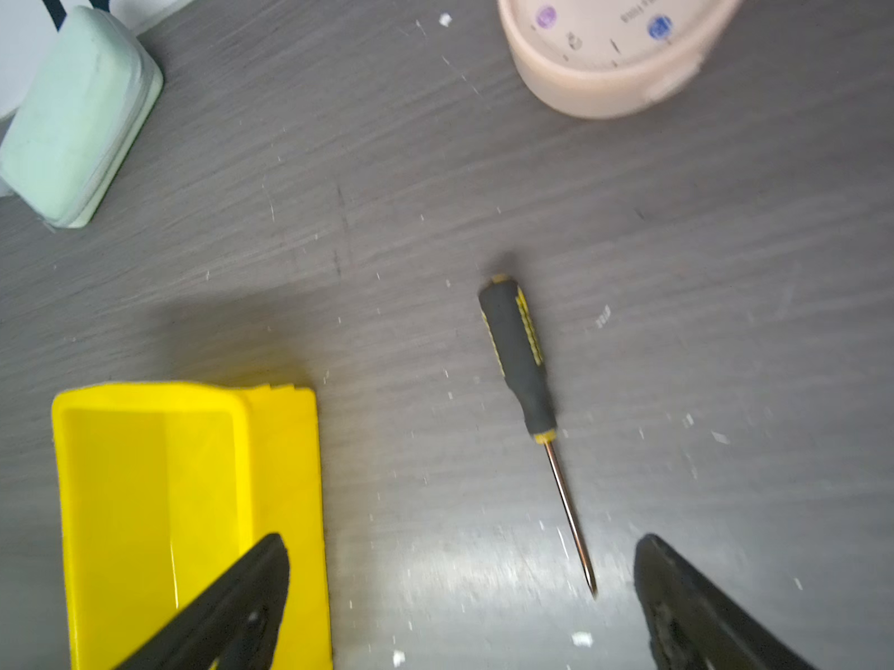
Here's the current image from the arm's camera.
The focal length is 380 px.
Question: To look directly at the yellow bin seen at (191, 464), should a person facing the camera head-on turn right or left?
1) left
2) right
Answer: 2) right

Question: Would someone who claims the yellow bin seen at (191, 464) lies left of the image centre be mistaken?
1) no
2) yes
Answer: 1) no

